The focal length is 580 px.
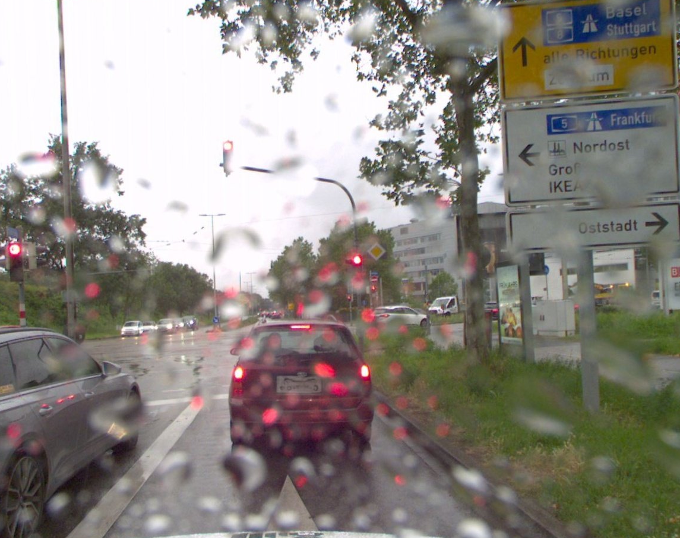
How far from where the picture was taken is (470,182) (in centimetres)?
740

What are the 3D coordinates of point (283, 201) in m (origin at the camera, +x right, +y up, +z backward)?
(-1.70, 1.89, -16.78)

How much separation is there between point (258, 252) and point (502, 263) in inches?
119

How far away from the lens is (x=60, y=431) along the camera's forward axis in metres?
6.67

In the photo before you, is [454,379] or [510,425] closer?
[510,425]

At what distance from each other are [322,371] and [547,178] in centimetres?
351

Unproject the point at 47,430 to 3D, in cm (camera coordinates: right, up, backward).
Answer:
(-369, -200, -673)

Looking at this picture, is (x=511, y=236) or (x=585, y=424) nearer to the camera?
(x=585, y=424)

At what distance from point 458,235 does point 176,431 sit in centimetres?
431

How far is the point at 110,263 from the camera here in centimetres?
5904

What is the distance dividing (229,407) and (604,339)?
16.8m

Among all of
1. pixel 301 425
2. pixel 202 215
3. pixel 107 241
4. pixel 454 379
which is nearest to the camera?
pixel 301 425

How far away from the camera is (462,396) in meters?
8.34

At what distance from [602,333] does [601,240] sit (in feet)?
52.1

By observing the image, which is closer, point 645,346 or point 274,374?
point 274,374

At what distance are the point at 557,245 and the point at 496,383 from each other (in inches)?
119

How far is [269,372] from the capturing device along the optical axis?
240 inches

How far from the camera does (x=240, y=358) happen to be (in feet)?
20.1

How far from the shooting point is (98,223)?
5888 centimetres

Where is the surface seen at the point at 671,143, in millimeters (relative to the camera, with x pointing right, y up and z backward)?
(3724, 1383, -7244)

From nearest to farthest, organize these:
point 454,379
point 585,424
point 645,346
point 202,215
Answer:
point 585,424
point 454,379
point 645,346
point 202,215

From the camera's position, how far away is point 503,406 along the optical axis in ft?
24.4

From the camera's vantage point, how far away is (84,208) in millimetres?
63859
